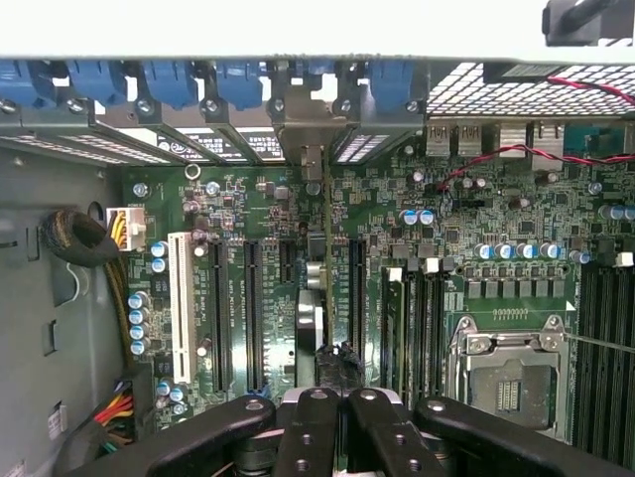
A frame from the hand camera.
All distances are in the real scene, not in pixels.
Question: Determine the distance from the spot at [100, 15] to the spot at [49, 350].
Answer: 6.0 inches

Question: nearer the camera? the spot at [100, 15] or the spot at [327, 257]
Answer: the spot at [100, 15]

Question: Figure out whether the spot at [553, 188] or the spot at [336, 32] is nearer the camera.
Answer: the spot at [336, 32]

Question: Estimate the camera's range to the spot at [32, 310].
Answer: 6.3 inches

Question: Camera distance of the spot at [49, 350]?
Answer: 6.8 inches

